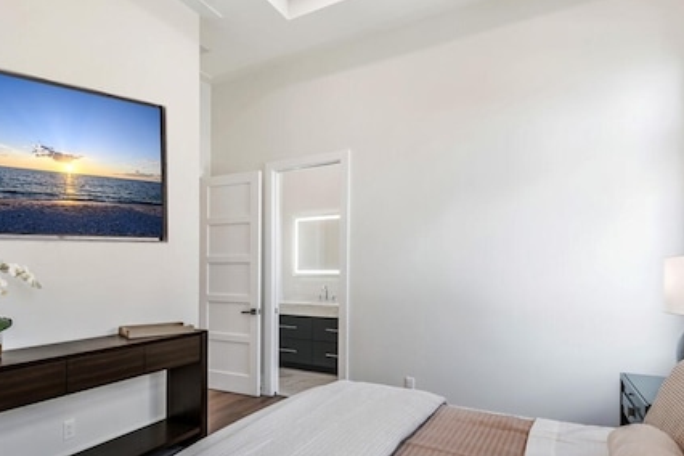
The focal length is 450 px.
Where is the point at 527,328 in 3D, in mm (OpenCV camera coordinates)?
(1261, 704, 3275)

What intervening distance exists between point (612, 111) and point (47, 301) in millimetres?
3668

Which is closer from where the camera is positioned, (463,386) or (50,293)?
(50,293)

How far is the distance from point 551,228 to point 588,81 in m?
1.00

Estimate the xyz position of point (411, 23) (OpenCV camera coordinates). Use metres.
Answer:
(0.54, -1.65, 3.79)

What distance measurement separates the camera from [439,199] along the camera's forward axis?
3597 mm

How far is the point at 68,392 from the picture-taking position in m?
2.06

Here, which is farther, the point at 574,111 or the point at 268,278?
the point at 268,278

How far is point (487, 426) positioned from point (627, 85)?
241 cm

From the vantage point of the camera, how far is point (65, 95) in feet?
8.16

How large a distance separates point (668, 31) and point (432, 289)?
2.17 m

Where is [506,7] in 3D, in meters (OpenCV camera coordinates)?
(1.16, -1.60, 3.51)

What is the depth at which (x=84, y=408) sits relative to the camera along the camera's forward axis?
252 centimetres

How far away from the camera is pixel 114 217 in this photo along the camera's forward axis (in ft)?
8.97

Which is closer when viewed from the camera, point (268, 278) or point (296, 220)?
point (268, 278)

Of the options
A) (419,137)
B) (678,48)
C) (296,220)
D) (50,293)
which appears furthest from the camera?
(296,220)

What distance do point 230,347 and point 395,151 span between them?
7.88 ft

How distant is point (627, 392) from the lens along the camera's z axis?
2.56 m

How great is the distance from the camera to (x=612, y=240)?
3114 millimetres

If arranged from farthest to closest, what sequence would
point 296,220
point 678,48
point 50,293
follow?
point 296,220 → point 678,48 → point 50,293

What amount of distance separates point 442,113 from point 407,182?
0.58 meters

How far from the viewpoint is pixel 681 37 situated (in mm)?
3046

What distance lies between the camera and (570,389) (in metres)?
3.13
